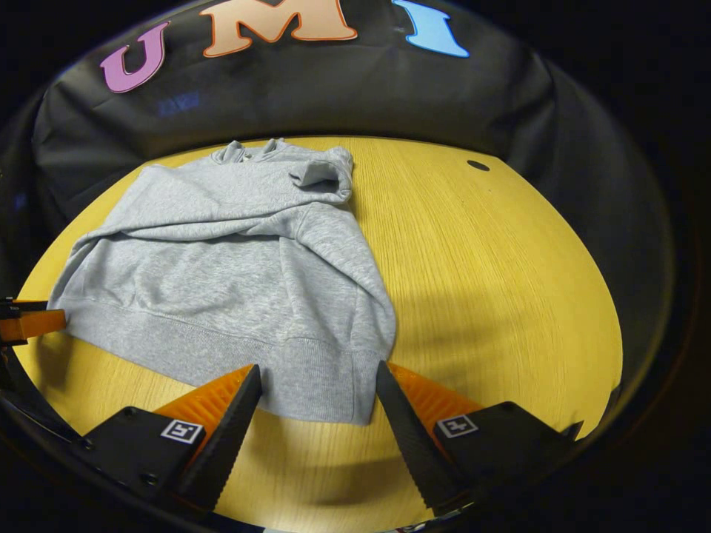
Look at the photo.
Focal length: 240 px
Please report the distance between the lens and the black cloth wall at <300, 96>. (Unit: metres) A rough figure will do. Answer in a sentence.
Measured from the camera, the black cloth wall at <300, 96> is 0.42 m away.
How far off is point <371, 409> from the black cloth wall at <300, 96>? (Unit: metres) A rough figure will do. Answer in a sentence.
A straight line from the black cloth wall at <300, 96> to point <371, 409> would be 0.64 m long.
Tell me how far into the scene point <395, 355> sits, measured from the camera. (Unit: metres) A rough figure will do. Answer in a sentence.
Measured from the camera, point <395, 355> is 0.15 m away.
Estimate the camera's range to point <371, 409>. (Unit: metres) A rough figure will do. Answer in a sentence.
From the look of it, point <371, 409> is 0.12 m from the camera.
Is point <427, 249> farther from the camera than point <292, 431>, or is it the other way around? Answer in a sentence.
Measured from the camera, the farther of point <427, 249> and point <292, 431> is point <427, 249>.
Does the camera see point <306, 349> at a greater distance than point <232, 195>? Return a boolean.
false
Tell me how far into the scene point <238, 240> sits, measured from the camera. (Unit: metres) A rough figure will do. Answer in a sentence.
Point <238, 240> lies at roughly 0.21 m from the camera.
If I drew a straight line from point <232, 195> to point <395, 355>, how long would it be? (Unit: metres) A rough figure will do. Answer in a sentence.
Measured point to point, point <232, 195> and point <395, 355> are 0.25 m apart.
